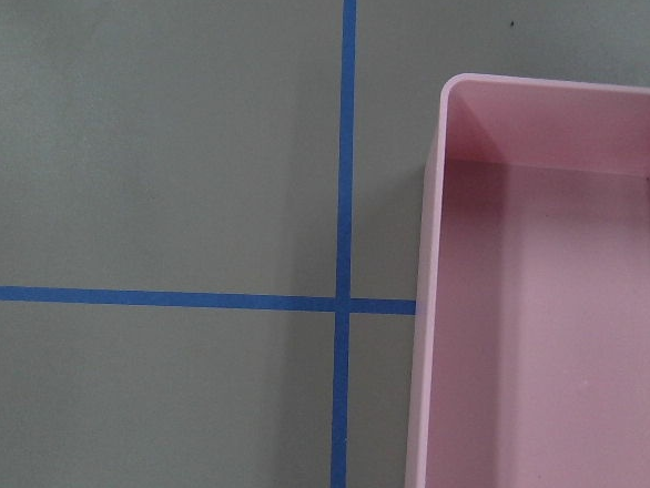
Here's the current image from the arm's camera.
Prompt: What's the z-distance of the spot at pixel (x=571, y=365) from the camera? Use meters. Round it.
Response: roughly 0.35 m

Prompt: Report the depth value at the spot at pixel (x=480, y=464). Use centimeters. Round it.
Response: roughly 34 cm

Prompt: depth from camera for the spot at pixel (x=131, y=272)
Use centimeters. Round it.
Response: roughly 37 cm

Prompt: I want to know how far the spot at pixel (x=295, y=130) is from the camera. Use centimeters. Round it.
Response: roughly 38 cm

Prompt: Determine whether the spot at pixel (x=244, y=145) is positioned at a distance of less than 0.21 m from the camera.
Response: no

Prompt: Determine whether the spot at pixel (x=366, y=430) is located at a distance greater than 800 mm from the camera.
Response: no

